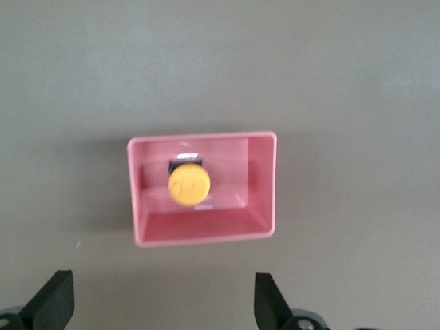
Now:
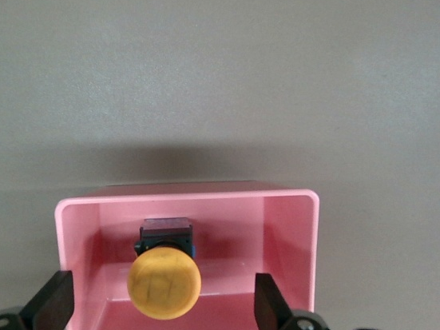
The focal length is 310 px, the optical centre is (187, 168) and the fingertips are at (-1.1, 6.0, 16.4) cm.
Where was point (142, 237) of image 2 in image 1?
[172, 164]
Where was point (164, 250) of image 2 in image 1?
[189, 165]
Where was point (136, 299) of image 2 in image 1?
[174, 193]
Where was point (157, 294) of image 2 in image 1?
[186, 189]
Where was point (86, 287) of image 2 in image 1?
[140, 196]
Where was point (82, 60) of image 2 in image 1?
[128, 54]
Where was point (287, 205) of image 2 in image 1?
[259, 144]
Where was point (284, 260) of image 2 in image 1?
[258, 182]
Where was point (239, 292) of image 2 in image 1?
[232, 206]
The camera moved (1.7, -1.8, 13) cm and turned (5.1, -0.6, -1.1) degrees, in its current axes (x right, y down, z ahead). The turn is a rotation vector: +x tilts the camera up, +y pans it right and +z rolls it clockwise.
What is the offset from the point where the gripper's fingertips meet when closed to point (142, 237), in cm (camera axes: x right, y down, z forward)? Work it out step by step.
Match in image 1: (172, 164)
Lens distortion: small
With the camera's turn undone = (172, 164) rotated by (-5.1, 0.6, 1.1) degrees = (175, 191)
Parallax in y = 191 - 237 = -46 px
Pixels from centre = 191 - 168 = 23 px
Depth = (focal length * move down - pixels from centre * move ahead) / parallax = (310 * (-1.8) - 23 * 13) / (-46) = (-558 - 299) / (-46) = -857 / (-46) = 18.6 cm
Right of the camera = (x - centre x) * depth / focal length = (142 - 187) * 18.6 / 310 = -2.7 cm
Down from the camera = (y - centre y) * depth / focal length = (237 - 168) * 18.6 / 310 = 4.1 cm
Offset = (right, down, depth) - fingertips = (-2.7, 4.1, 18.6) - (-1.1, 6.0, 16.4) = (-1.6, -1.9, 2.2) cm
Would the fingertips close on that exact spot? no
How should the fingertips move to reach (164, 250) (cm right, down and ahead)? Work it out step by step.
Match in image 1: (189, 165)
Lens distortion: small
With the camera's turn undone = (189, 165) rotated by (-5.1, 0.6, 1.1) degrees = (192, 193)
Parallax in y = 193 - 250 = -57 px
Pixels from centre = 193 - 168 = 25 px
Depth = (focal length * move down - pixels from centre * move ahead) / parallax = (310 * (-1.8) - 25 * 13) / (-57) = (-558 - 325) / (-57) = -883 / (-57) = 15.5 cm
Right of the camera = (x - centre x) * depth / focal length = (164 - 187) * 15.5 / 310 = -1.1 cm
Down from the camera = (y - centre y) * depth / focal length = (250 - 168) * 15.5 / 310 = 4.1 cm
Offset = (right, down, depth) - fingertips = (-1.1, 4.1, 15.5) - (-1.1, 6.0, 16.4) = (0.0, -1.9, -0.9) cm
Would the fingertips close on that exact spot? no
